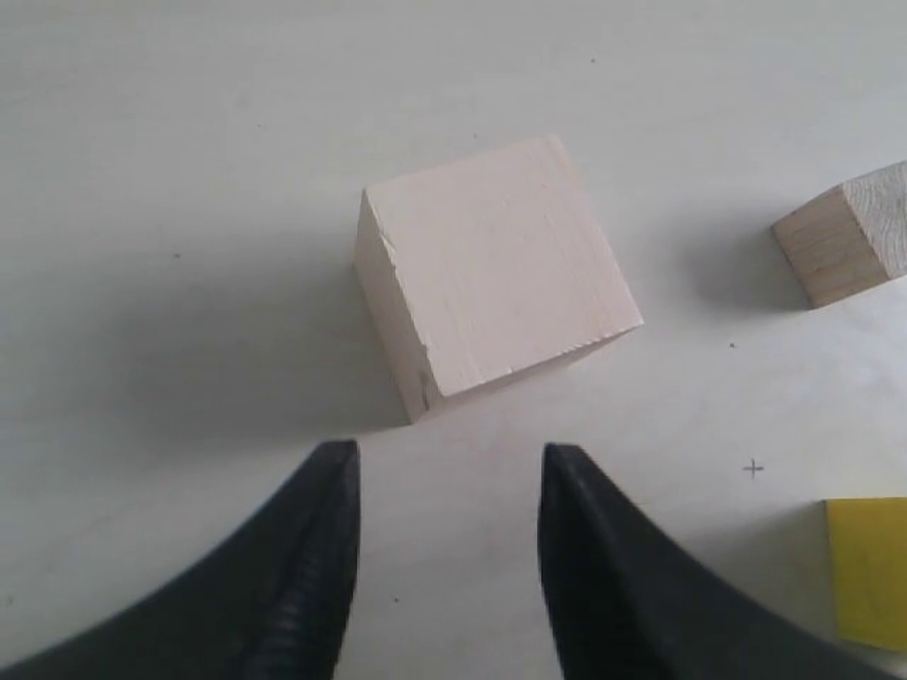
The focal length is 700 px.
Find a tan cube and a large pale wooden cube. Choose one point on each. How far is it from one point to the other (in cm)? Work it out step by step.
Tan cube: pixel (849, 237), depth ≈ 32.1 cm
Large pale wooden cube: pixel (492, 276), depth ≈ 24.3 cm
Offset in the image plane ≈ 16.8 cm
Depth offset = 32.1 − 24.3 = 7.8 cm
Distance = √(offset in the image plane² + depth offset²) = √(16.8² + 7.8²) = 18.5 cm
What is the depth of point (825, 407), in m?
0.34
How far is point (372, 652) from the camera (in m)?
0.28
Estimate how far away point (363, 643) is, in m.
0.28
